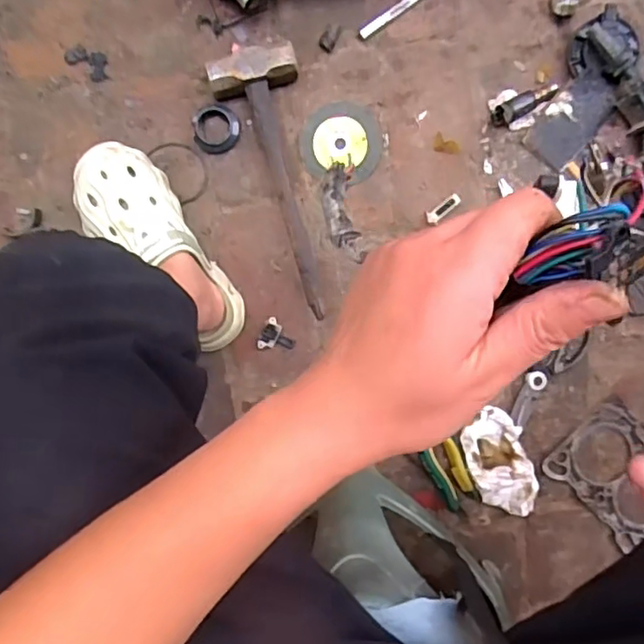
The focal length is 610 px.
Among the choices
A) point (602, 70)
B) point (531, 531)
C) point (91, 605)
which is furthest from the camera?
point (531, 531)

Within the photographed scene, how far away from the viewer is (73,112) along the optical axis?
749 millimetres

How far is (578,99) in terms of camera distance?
737mm

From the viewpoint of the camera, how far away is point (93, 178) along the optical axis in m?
0.657

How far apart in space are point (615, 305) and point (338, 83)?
63.2cm

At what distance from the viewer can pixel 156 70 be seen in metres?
0.744

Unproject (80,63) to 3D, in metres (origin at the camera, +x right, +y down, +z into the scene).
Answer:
(-0.294, -0.315, 0.740)

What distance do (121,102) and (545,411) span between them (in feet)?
2.178

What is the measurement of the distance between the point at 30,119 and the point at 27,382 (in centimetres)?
57.8

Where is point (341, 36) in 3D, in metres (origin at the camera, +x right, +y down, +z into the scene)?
(0.024, -0.351, 0.749)

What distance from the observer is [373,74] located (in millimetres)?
752

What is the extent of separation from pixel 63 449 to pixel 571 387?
0.674 meters

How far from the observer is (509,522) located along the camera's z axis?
2.687 feet

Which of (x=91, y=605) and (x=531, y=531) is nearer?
(x=91, y=605)

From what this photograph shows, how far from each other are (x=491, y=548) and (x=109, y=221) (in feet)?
2.110

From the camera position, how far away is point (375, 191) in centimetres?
76.8

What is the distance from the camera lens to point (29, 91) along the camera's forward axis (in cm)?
74.3

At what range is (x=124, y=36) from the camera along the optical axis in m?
0.734

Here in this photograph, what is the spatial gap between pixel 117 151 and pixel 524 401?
580 millimetres

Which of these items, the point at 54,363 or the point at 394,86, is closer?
the point at 54,363

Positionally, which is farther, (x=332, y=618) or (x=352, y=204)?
(x=352, y=204)

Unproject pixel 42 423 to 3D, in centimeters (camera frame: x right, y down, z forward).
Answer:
(-13.1, 4.7, 28.4)

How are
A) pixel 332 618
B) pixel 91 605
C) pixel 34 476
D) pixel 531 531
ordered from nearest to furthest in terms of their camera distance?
pixel 91 605
pixel 34 476
pixel 332 618
pixel 531 531
